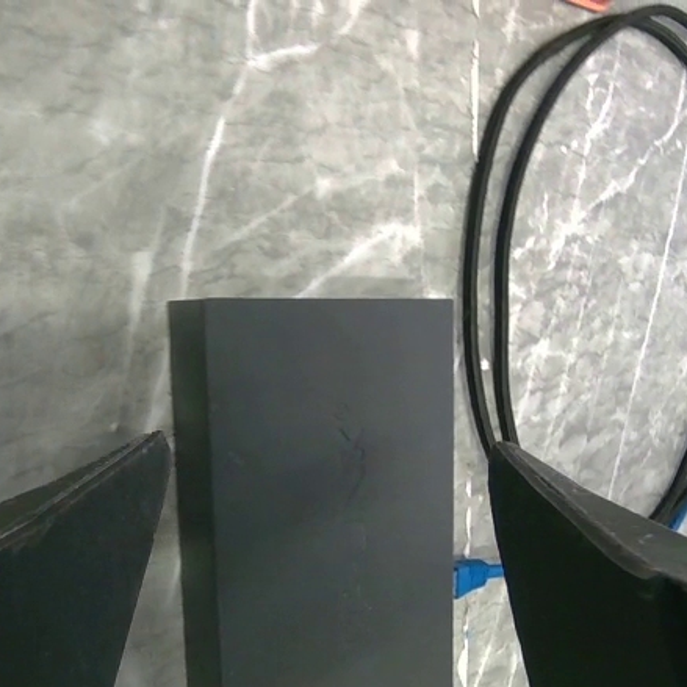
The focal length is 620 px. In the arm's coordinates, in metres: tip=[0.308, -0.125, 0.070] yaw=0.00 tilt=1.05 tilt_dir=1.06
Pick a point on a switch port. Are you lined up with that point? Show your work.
Switch port: pixel (321, 517)
Going straight down, the gripper lands at: (256, 439)
Error right in the image ≈ 0.025 m
Error up in the image ≈ -0.026 m
Image right, in the arm's axes = (cos(yaw), sin(yaw)) = (cos(0.00), sin(0.00)) = (1.000, 0.000)
Image up, in the arm's axes = (-sin(yaw), cos(yaw)) = (0.000, 1.000)
Move = error right × image right + error up × image up = 0.025 × (1.000, 0.000) + (-0.026) × (0.000, 1.000) = (0.025, -0.026) m
Goal = tip + move = (0.308, -0.125) + (0.025, -0.026) = (0.333, -0.151) m
Distance to move = √(0.025² + (-0.026)²) = 0.036 m
Lined up (within 0.02 m)? 0.036 ≥ 0.02, so no
